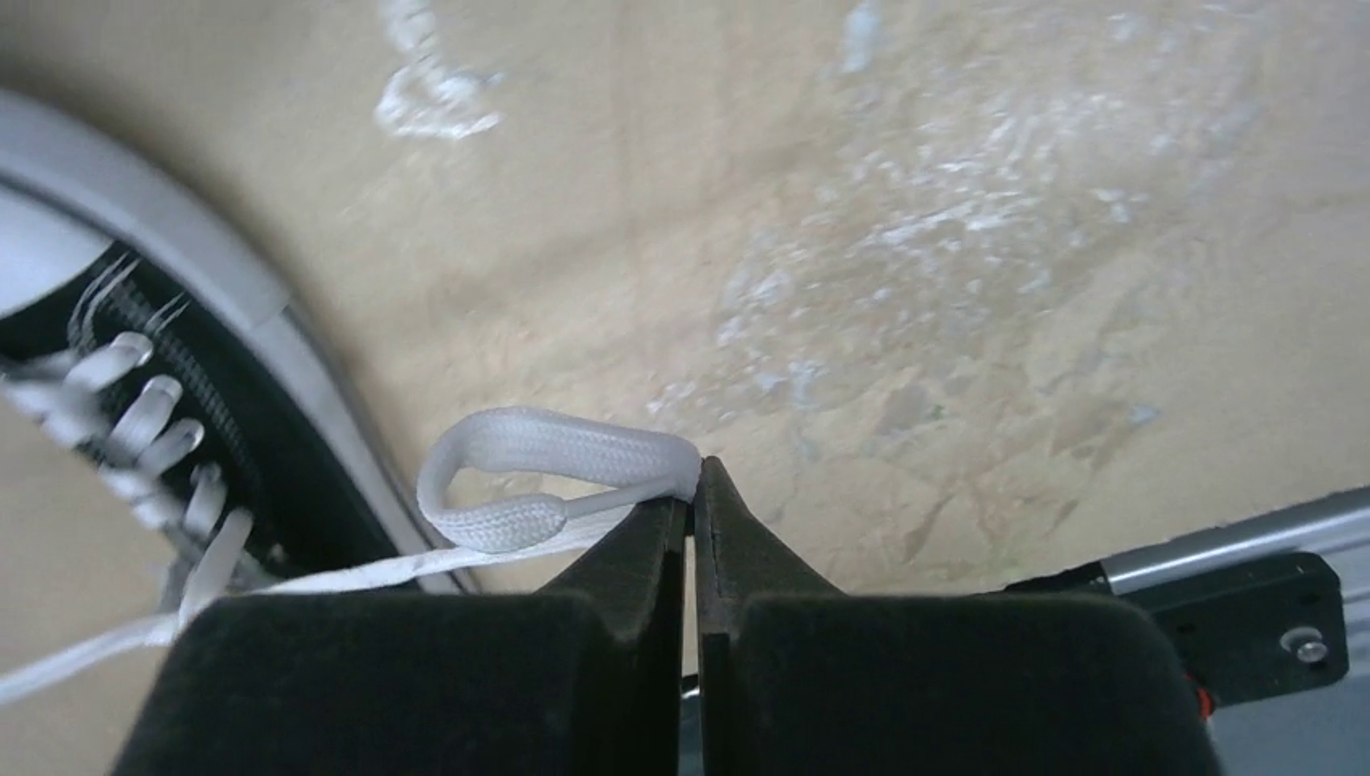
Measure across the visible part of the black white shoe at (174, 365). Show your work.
Real size ≈ 7.3 cm
Opposite edges: (87, 454), (267, 272)
Size in pixels = √((267 − 87)² + (454 − 272)²) = 256 px
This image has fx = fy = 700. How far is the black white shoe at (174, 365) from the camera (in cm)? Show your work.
Depth = focal length × real size ÷ size in pixels = 700 × 7.3 ÷ 256 = 20.0 cm
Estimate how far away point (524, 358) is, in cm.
22.9
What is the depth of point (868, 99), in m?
0.180
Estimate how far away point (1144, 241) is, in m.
0.195
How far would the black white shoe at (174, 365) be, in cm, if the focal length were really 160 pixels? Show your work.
Depth = focal length × real size ÷ size in pixels = 160 × 7.3 ÷ 256 = 4.6 cm
